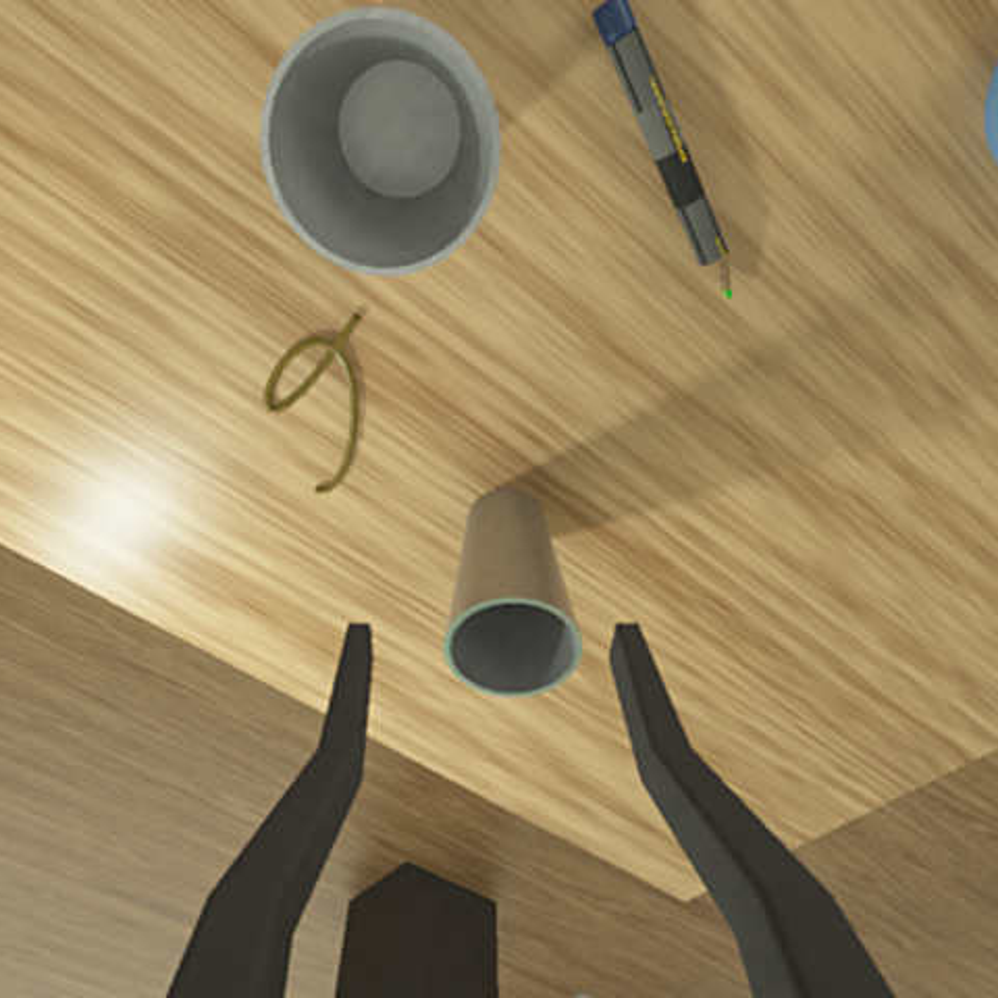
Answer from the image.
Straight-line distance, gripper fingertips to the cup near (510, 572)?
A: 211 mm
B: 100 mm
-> A
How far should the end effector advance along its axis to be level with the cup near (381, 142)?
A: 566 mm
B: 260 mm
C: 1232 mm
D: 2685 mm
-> B
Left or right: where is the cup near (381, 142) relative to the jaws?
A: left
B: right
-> A
